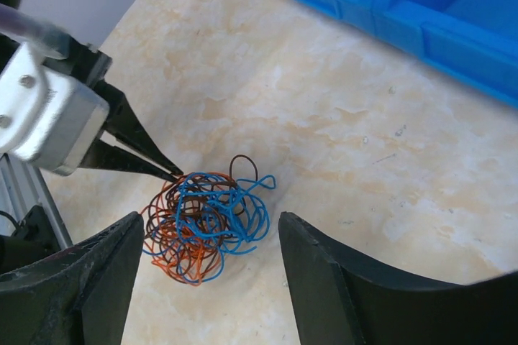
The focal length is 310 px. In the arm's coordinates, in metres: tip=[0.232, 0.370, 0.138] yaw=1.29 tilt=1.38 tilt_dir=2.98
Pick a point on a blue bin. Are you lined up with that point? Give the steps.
Blue bin: at (463, 35)
Where the gripper would land if lowered vertically: (295, 262)
Error right in the picture ≈ 0.137 m
Error up in the picture ≈ 0.109 m
Picture right, in the arm's axes = (cos(yaw), sin(yaw)) = (cos(1.29), sin(1.29)) = (0.277, 0.961)
Picture up, in the arm's axes = (-sin(yaw), cos(yaw)) = (-0.961, 0.277)
Move = error right × picture right + error up × picture up = 0.137 × (0.277, 0.961) + 0.109 × (-0.961, 0.277) = (-0.067, 0.162) m
New position = tip + move = (0.232, 0.370) + (-0.067, 0.162) = (0.165, 0.532) m
Length of the move = √((-0.067)² + 0.162²) = 0.175 m
Lined up (within 0.02 m)? 0.175 ≥ 0.02, so no
